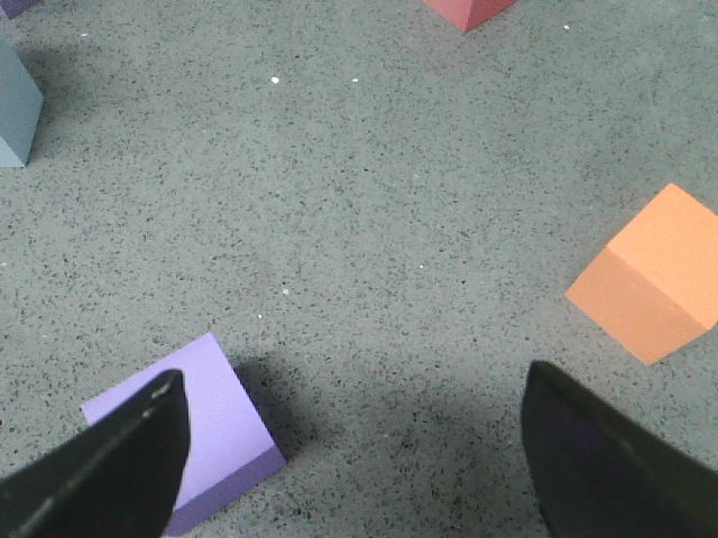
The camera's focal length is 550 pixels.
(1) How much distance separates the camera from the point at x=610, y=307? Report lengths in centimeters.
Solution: Maybe 30.6 cm.
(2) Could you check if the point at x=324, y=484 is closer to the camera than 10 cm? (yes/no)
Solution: no
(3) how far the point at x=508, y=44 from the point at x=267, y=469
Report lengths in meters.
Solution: Approximately 0.352 m.
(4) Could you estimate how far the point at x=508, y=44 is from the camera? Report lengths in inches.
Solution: Its depth is about 16.9 in.
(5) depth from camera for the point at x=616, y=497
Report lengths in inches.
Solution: 3.1 in, roughly.
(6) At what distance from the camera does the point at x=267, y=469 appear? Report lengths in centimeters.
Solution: Its depth is about 26.2 cm.
